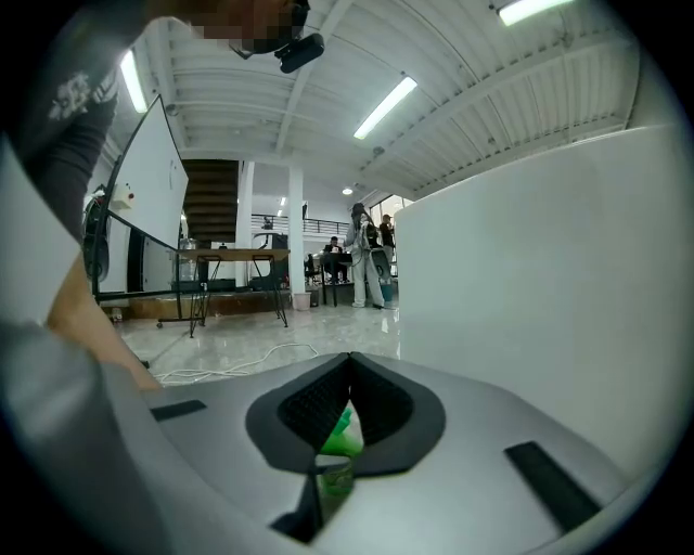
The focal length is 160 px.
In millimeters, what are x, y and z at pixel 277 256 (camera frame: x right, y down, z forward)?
(-728, -164, 1595)

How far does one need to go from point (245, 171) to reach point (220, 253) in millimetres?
2499

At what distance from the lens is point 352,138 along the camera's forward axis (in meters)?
2.470

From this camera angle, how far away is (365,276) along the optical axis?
2.462m

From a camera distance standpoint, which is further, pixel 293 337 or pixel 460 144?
pixel 460 144

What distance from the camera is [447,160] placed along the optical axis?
9.643 feet

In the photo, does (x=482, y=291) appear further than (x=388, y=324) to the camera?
No

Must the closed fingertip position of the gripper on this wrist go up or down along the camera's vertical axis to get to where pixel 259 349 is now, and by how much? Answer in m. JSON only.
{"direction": "down", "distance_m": 0.470}

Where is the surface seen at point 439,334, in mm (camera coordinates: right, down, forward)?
(156, 106, 250)

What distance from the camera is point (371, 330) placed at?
1346mm

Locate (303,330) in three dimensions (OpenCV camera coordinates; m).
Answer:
(-0.412, 0.527, 1.420)

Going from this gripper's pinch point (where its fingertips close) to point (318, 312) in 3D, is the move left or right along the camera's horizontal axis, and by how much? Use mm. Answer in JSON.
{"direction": "left", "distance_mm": 406}

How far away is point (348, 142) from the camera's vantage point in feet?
8.491

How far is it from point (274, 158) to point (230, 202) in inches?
58.16

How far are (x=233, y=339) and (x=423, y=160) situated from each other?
4.413 meters

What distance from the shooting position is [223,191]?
9.288 ft

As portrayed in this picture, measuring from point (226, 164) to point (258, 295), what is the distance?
272.9 cm

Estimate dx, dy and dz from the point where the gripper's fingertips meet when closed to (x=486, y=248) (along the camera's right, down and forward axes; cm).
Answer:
(19.5, -8.5, 7.7)

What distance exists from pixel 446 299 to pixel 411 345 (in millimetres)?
123

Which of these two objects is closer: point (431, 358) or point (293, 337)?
point (431, 358)

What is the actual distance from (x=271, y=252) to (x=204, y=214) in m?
3.328

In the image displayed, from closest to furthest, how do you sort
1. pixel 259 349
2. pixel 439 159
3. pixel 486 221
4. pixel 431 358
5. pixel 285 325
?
pixel 486 221
pixel 431 358
pixel 259 349
pixel 285 325
pixel 439 159

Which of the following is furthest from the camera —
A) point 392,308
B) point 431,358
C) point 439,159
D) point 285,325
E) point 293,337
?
point 439,159

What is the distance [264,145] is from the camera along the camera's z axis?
233.0cm

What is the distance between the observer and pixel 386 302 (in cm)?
264.0

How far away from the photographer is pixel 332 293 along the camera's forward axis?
300.9 cm

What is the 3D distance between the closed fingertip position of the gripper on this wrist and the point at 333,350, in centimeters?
96.6
